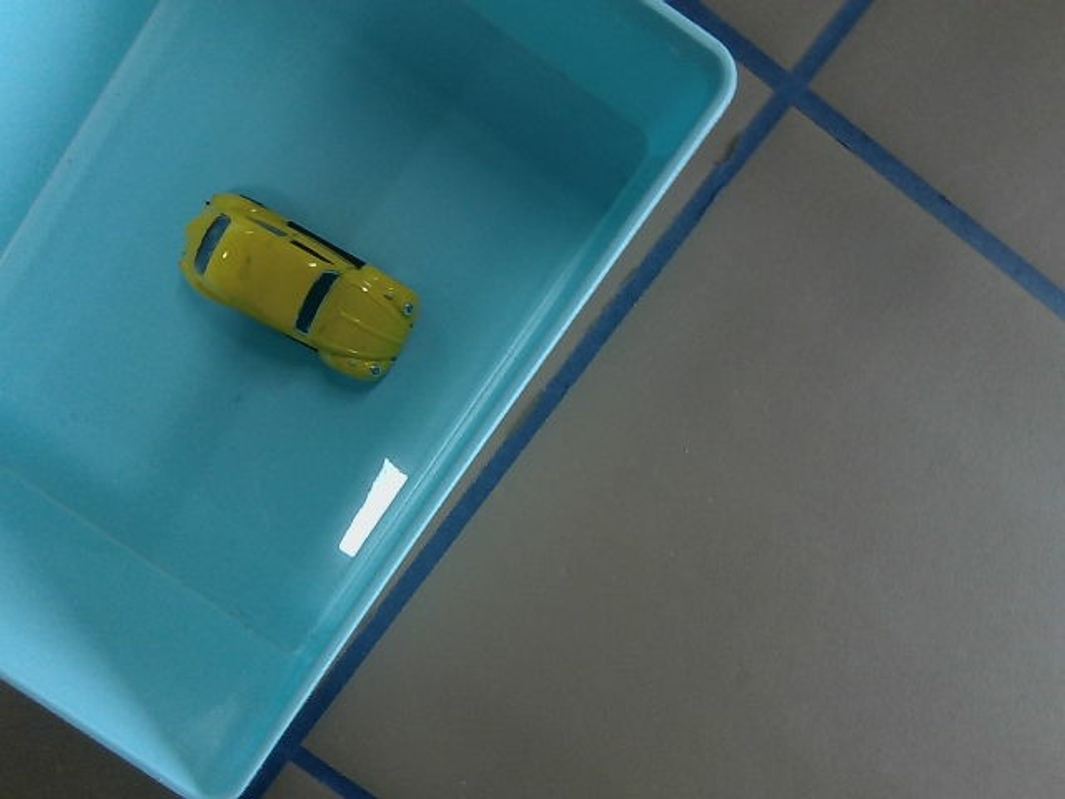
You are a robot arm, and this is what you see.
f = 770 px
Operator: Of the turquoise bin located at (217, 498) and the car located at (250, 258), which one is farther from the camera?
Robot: The turquoise bin
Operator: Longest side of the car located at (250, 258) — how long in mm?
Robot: 105 mm
